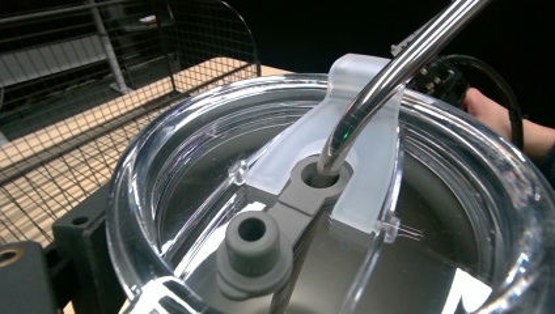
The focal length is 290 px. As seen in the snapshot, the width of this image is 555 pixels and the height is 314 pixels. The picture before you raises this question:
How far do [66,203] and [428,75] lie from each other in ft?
1.424

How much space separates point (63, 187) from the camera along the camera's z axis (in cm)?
33.5

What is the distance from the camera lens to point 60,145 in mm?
401

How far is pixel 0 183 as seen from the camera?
34.2cm

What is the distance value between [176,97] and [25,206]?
0.284 m

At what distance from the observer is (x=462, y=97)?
32.4cm

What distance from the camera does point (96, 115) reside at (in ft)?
1.551

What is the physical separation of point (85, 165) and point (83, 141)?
6.0cm

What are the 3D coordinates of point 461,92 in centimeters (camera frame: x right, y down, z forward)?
(21.1, -7.5, 32.4)

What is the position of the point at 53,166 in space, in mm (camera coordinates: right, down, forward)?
(-292, 12, 367)

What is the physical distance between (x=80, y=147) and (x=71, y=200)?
117 millimetres

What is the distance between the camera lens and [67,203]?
315mm

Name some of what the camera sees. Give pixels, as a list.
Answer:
- metal straw (392, 72)

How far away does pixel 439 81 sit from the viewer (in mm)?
323

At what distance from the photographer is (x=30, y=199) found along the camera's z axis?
0.321 meters
